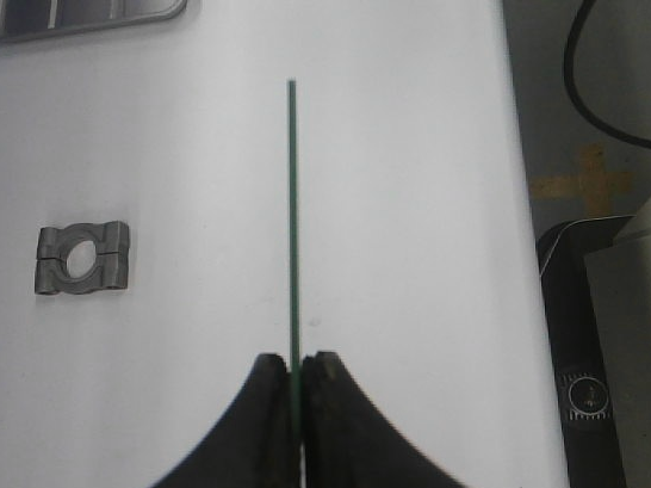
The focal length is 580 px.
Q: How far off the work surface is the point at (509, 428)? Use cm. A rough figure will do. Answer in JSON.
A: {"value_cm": 0}
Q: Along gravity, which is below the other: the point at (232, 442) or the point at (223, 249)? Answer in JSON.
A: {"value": "point at (223, 249)"}
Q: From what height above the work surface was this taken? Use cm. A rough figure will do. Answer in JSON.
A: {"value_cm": 30}
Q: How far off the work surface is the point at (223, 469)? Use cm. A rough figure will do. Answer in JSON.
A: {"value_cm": 22}
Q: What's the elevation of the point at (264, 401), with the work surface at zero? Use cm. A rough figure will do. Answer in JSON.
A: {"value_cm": 20}
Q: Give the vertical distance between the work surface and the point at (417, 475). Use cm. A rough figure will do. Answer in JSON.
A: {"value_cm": 22}
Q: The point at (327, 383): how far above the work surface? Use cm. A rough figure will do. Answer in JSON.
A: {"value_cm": 19}
